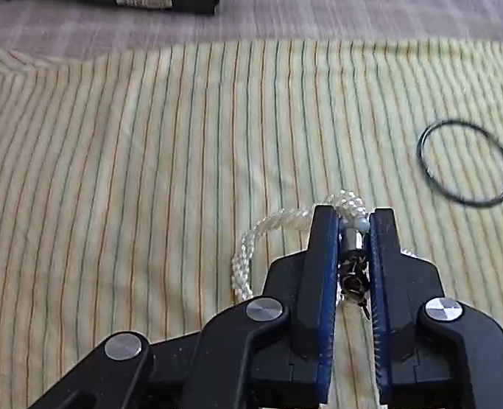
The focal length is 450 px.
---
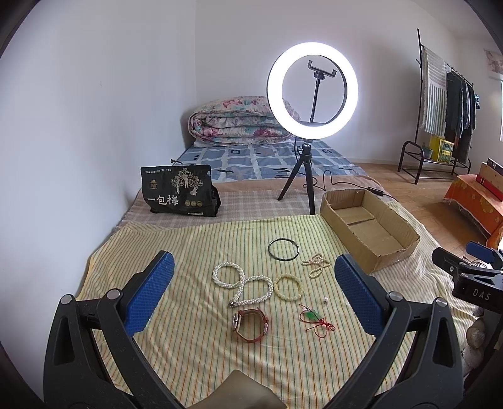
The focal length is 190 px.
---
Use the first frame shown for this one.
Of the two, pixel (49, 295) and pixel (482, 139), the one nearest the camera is pixel (49, 295).
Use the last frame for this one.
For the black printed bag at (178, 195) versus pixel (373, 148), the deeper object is pixel (373, 148).
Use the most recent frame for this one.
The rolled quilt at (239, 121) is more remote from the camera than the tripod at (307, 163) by 68.4cm.
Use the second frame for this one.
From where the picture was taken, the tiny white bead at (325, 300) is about 29.5cm away.
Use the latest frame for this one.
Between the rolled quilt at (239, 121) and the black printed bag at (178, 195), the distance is 85.4cm.
